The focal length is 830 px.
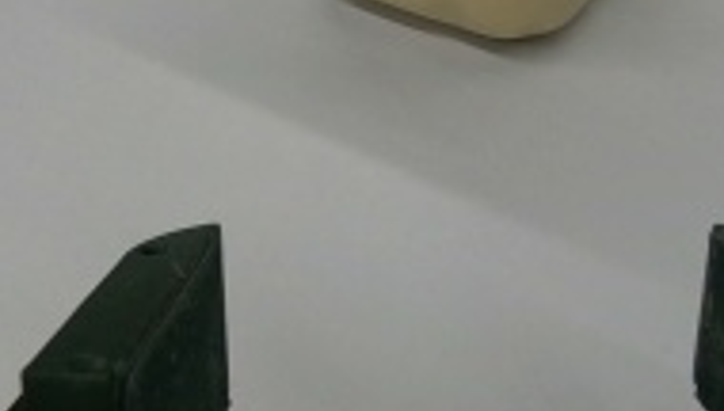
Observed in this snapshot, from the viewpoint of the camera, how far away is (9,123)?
0.22 metres

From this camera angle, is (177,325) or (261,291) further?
(261,291)

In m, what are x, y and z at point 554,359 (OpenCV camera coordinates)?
(0.039, 0.031, 0.165)

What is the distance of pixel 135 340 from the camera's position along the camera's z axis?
74mm

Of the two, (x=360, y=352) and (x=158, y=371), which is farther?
(x=360, y=352)

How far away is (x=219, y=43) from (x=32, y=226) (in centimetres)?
7.7

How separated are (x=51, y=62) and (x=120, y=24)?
0.077 ft

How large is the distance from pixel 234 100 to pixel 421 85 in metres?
0.05

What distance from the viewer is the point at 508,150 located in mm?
206

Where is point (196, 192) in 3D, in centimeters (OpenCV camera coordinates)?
(-4.0, -0.3, 20.2)

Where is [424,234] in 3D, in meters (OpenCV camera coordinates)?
(0.015, 0.007, 0.190)

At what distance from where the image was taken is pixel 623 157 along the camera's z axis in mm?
202

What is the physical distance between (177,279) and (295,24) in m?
0.17

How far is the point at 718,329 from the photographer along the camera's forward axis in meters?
0.09

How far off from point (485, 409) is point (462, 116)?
0.09 m

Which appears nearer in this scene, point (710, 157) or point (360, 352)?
point (360, 352)

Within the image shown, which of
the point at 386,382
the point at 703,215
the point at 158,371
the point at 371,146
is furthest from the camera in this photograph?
the point at 371,146

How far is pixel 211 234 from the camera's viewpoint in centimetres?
9.7

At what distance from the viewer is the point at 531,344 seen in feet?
0.55

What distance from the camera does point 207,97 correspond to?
0.742 ft

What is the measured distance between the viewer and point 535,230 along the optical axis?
189mm

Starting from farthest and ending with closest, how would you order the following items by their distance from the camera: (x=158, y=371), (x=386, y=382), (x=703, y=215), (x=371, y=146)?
(x=371, y=146)
(x=703, y=215)
(x=386, y=382)
(x=158, y=371)

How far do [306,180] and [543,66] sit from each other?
7.5 cm
